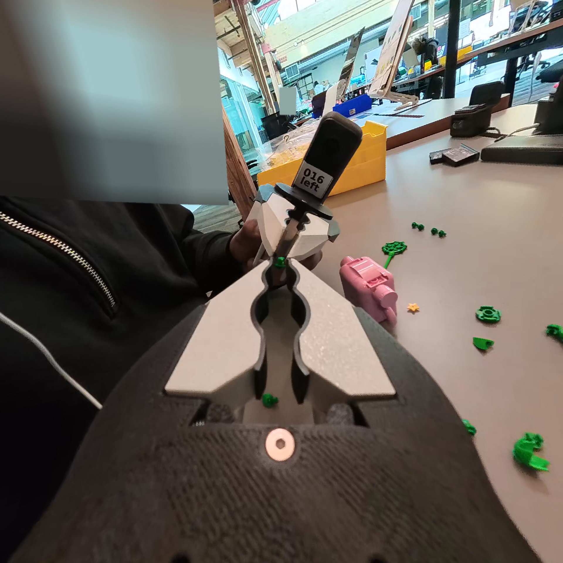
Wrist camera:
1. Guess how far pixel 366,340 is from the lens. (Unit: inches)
3.1 inches
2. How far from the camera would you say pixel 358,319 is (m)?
0.088 meters
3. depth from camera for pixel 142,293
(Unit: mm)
260 millimeters
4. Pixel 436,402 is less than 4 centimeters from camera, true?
no
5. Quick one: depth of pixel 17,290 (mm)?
161 millimeters
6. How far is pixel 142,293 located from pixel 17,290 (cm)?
10.3 centimeters
